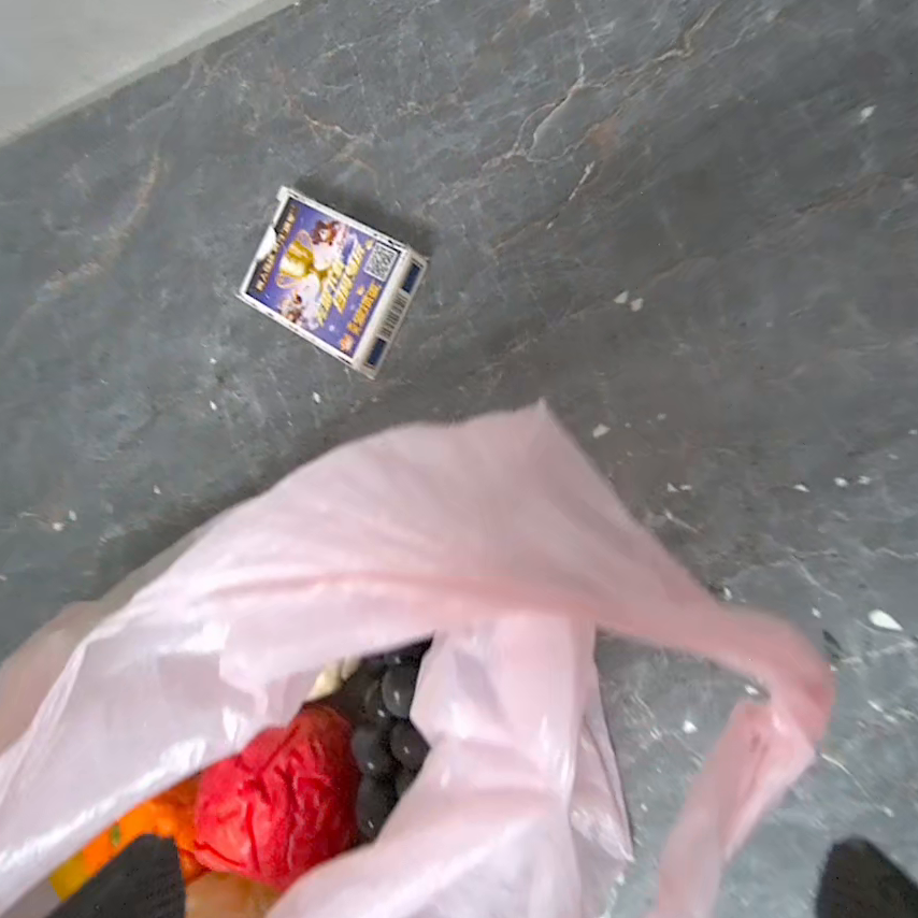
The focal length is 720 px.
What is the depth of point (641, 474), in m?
0.292
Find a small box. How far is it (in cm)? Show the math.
Position in the image: (335, 274)
Edge pixels: (303, 336), (357, 222)
Apparent span = sqrt((357 - 303)**2 + (336 - 222)**2) = 126 px
Actual span ~ 5.9 cm
Distance = focal length * actual span / apparent span = 720 * 5.9 / 126 = 33.7 cm
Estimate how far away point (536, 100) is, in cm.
33.7
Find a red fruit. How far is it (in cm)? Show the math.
Position in the image: (278, 793)
Edge pixels: (198, 860), (352, 760)
Apparent span = sqrt((352 - 198)**2 + (860 - 760)**2) = 184 px
Actual span ~ 6.9 cm
Distance = focal length * actual span / apparent span = 720 * 6.9 / 184 = 27.0 cm
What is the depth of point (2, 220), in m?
0.529
